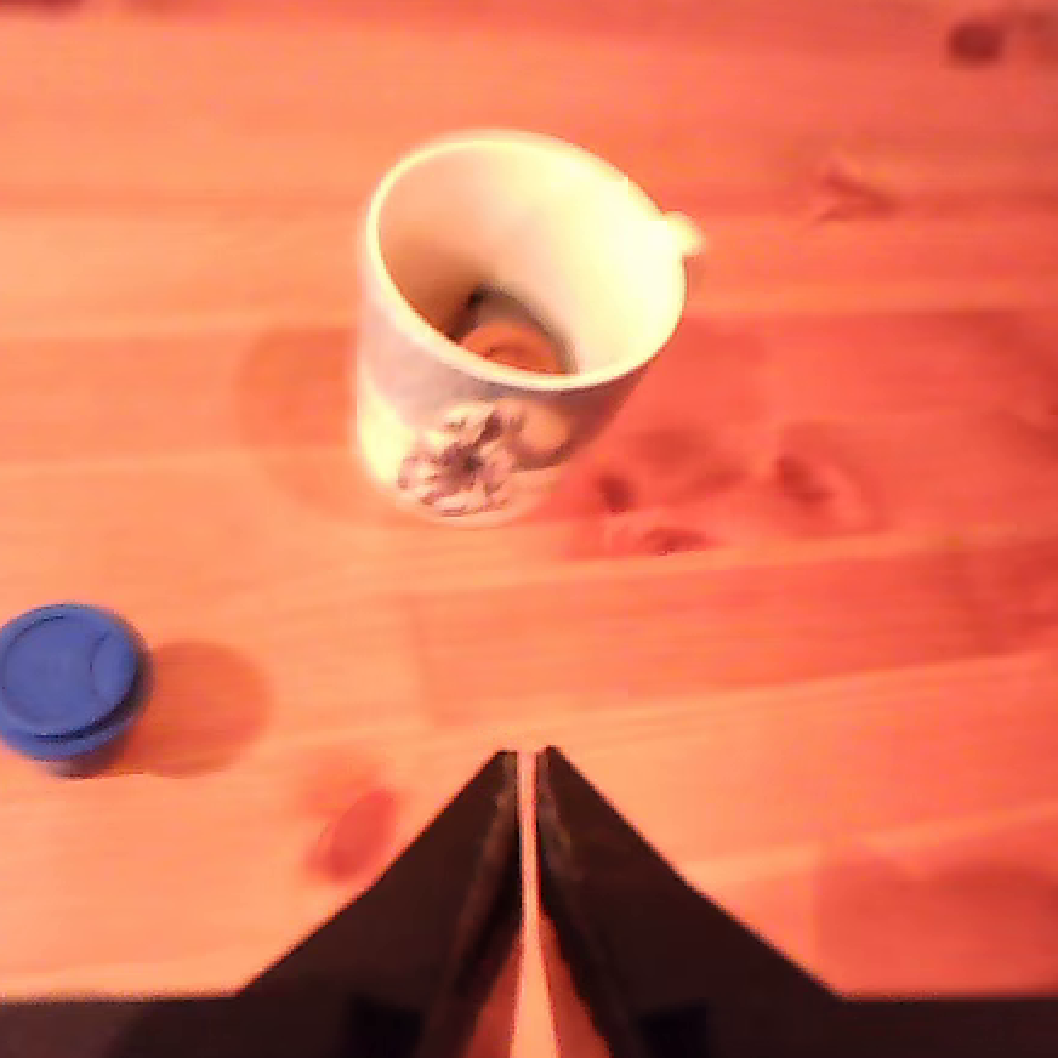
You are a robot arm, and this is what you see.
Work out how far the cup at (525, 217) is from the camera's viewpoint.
Approximately 31.4 centimeters
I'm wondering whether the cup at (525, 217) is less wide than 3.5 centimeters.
No
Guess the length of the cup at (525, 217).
Approximately 10.9 centimeters
